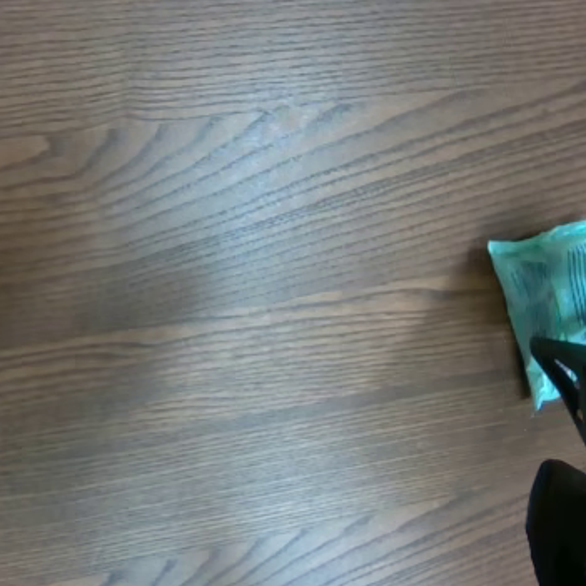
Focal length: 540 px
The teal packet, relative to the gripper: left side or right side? right
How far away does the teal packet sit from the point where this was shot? ~348 mm
